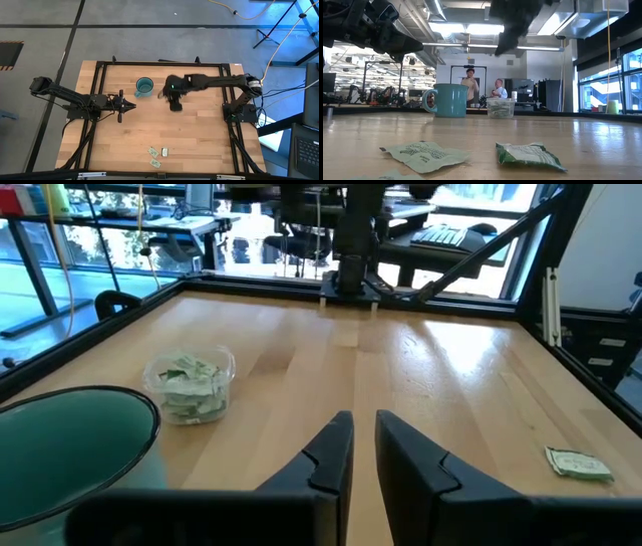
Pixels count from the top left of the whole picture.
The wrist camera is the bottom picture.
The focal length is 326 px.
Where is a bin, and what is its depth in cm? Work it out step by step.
Pixel: (189, 388)
Edge pixels: (143, 386), (229, 386)
Span in pixels = 229 - 143 = 86 px
Real span: about 7.7 cm
Distance from the camera = focal length * real span / span in pixels = 326 * 7.7 / 86 = 29.2 cm
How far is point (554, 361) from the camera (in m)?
0.511
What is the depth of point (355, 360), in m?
0.466
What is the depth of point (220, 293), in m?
0.662
